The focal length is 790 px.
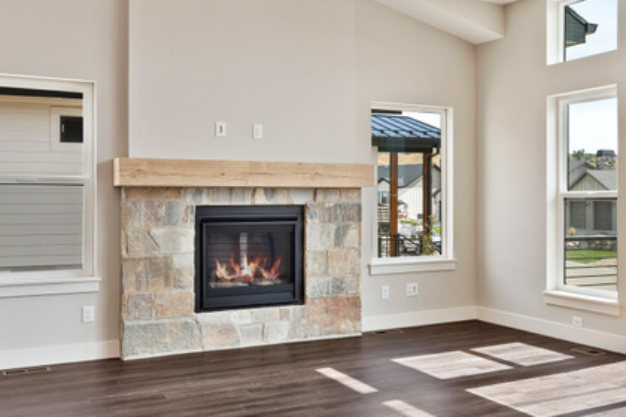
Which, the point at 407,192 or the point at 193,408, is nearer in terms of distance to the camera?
the point at 193,408

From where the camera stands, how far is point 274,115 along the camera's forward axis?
6.70 m

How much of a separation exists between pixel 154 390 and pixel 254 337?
1509 millimetres

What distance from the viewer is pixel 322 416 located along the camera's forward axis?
4.42 m

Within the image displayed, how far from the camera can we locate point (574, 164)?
21.0 ft

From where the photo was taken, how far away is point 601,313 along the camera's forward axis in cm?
590

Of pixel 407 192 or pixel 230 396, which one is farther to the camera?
pixel 407 192

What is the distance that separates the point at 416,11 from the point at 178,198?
2.65 metres

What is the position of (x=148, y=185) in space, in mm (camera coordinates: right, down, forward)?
(-1177, -176, 6266)

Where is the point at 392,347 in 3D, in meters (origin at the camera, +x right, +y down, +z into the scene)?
(0.65, 1.11, 6.29)

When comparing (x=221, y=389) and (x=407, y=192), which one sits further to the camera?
(x=407, y=192)

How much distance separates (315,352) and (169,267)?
1293mm

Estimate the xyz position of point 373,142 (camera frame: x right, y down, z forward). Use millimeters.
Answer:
(573, -610, 7254)

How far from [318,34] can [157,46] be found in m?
1.32

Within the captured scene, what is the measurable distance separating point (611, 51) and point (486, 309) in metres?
2.79

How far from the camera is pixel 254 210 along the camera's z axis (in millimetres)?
6725

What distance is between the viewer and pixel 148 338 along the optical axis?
634 centimetres

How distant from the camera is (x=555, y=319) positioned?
6.44 metres

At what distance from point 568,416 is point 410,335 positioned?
2.71 m

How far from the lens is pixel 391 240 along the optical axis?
7396mm

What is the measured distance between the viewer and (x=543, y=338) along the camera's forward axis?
6400 mm
